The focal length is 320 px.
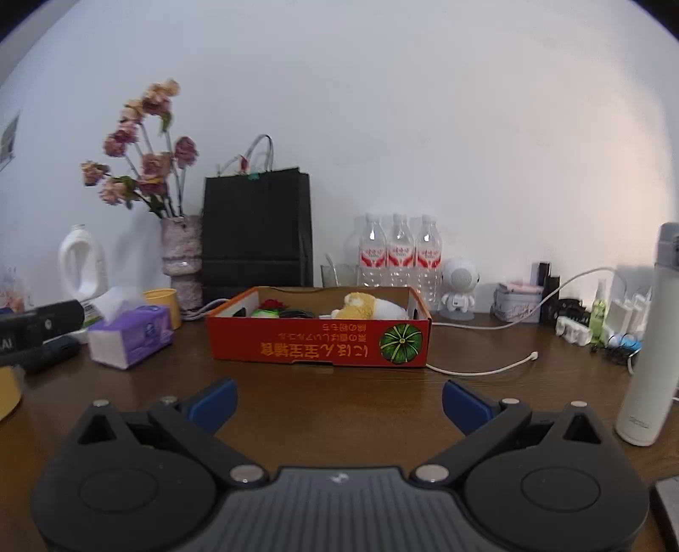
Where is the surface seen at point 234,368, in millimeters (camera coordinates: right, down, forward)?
(-160, 92, 443)

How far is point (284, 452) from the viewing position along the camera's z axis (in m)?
0.271

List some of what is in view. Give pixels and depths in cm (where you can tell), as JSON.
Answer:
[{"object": "yellow-and-white plush toy", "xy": [367, 307], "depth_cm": 54.2}, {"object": "dark brown wooden table", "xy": [339, 399], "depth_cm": 36.8}, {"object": "coiled black cable", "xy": [296, 314]}, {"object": "grey cap", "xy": [668, 246]}, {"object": "red artificial flower", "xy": [273, 303]}]

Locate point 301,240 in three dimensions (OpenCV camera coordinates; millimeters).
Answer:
(-87, -142, 670)

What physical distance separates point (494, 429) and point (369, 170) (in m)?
0.728

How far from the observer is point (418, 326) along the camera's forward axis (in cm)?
42.0

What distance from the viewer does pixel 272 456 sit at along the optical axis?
0.871ft

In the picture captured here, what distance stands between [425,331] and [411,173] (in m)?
0.445

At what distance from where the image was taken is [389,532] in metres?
0.041

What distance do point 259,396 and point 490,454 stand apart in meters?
0.345

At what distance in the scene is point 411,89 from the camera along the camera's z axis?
0.633m

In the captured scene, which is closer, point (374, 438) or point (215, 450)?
point (215, 450)

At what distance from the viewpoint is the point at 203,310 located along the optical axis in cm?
67.2

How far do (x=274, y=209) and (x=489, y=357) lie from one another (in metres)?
0.521

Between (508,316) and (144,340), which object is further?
(508,316)

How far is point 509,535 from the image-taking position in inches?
1.41

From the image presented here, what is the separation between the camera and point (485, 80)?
0.591m

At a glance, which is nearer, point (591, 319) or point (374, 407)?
point (374, 407)
